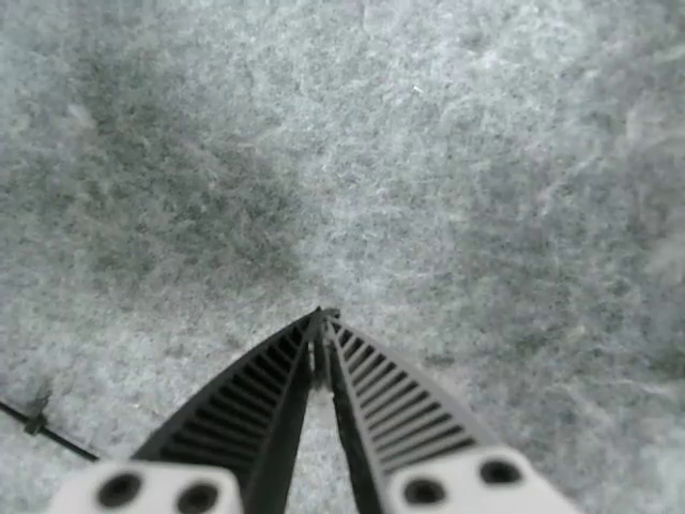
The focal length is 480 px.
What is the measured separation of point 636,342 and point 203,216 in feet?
0.462

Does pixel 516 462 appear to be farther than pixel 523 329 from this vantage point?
No

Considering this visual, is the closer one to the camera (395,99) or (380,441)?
(380,441)

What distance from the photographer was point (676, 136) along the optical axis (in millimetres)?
153

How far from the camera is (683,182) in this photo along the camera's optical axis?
152mm

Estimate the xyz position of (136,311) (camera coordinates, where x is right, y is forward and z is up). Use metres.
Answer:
(-0.064, 0.151, -0.017)

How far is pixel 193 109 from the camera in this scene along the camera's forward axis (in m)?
0.153

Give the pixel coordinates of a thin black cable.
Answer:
(43,429)

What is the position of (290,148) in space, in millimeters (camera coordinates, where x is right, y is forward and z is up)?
(-16, 152, 34)

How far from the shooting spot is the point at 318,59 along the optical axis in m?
0.153

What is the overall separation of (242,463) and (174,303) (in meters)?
0.078

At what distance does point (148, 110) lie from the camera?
6.01 inches

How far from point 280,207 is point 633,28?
0.126 meters

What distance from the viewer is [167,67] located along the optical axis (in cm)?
15.3

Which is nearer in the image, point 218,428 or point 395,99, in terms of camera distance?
point 218,428

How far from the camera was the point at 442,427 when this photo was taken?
88 mm

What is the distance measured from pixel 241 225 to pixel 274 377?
0.060 metres

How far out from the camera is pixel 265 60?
0.502 feet
